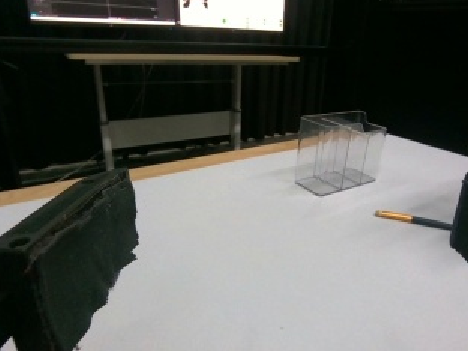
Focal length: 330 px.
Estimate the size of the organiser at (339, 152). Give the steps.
Actual size ≈ 12.5 cm
Opposite edges: (341, 113), (341, 191)
Size in pixels = 191 - 113 = 78 px
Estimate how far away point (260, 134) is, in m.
2.634
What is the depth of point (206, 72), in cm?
214.4
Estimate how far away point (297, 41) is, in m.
2.268
